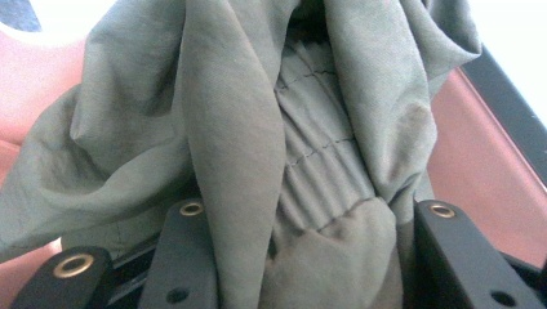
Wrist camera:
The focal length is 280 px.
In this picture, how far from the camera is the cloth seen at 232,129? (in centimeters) approx. 6.1 centimeters
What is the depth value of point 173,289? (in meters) approx. 0.053 meters
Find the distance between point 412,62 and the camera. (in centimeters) approx. 7.8 centimeters
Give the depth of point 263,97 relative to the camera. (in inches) approx. 2.5 inches
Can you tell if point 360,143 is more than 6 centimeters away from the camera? yep
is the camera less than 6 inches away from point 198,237 yep
